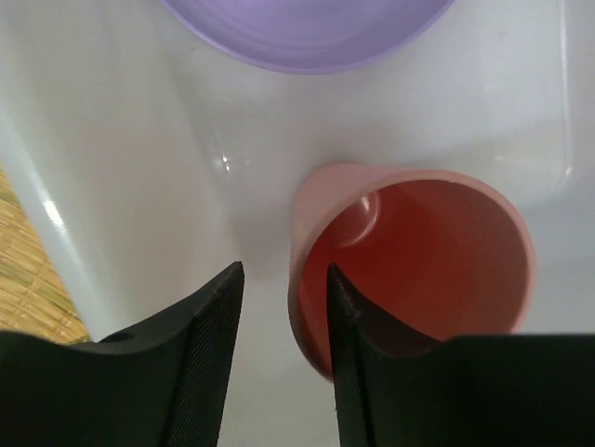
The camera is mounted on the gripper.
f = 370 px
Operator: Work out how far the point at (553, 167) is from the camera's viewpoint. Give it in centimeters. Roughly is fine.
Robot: Roughly 25 centimetres.
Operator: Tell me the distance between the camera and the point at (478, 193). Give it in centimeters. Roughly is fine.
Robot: 12 centimetres from the camera.
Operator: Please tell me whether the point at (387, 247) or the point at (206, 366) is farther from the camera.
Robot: Farther: the point at (387, 247)
